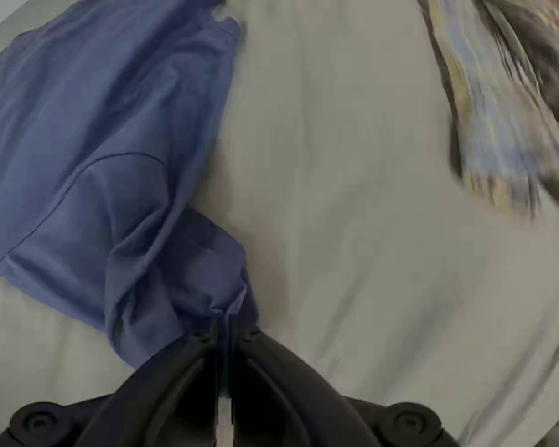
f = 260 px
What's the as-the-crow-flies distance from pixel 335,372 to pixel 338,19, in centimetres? 27.5 centimetres
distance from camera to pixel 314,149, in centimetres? 15.1 centimetres
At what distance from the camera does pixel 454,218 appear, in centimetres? 14.0 centimetres
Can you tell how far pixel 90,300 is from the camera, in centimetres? 12.0 centimetres
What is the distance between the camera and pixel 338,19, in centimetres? 19.2 centimetres
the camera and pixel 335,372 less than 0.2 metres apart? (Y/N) Y
